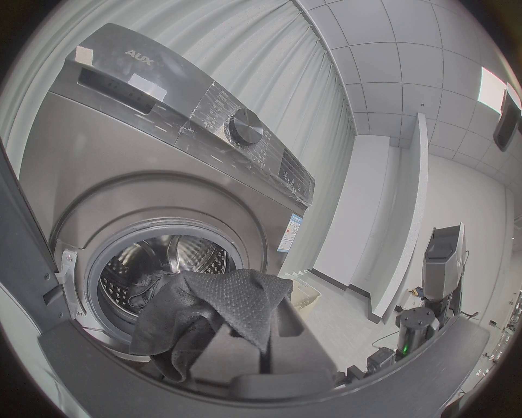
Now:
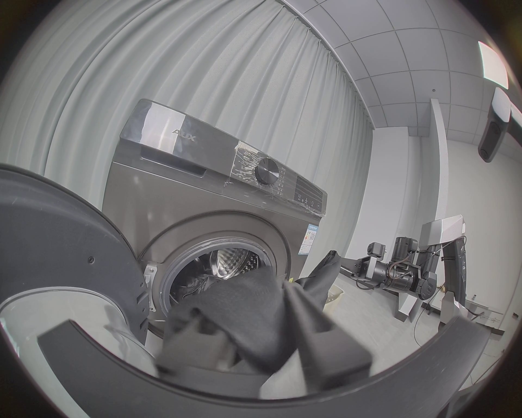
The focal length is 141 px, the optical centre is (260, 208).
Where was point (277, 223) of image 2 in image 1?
[254, 206]
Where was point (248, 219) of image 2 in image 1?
[212, 193]
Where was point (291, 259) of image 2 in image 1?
[268, 256]
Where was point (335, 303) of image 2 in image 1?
[312, 305]
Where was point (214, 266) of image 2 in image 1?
[173, 261]
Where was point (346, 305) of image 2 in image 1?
[320, 306]
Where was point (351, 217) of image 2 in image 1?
[326, 218]
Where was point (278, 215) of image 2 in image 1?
[256, 194]
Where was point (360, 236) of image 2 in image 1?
[333, 238]
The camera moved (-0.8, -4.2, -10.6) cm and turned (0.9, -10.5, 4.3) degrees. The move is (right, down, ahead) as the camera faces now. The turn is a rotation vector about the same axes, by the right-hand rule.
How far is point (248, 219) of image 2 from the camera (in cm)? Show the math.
In image 1: (212, 193)
Lens distortion: small
With the camera's turn undone = (212, 193) rotated by (-0.9, 10.5, -4.3) degrees = (239, 198)
Shift in y = 198 - 219 = -21 px
Pixels from centre = 198 - 208 = -10 px
Depth = (focal length * move down - pixels from centre * move ahead) / shift = (141 * (-4.2) - (-10) * (-10.6)) / (-21) = (-592.2 - 106) / (-21) = -698.2 / (-21) = 33.2 cm
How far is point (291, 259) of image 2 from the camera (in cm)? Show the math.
In image 1: (268, 256)
Lens distortion: small
With the camera's turn undone = (268, 256) rotated by (-0.9, 10.5, -4.3) degrees = (298, 258)
Shift in x = 298 - 291 = 7 px, too small to triangulate
Estimated depth ≈ 45.0 cm
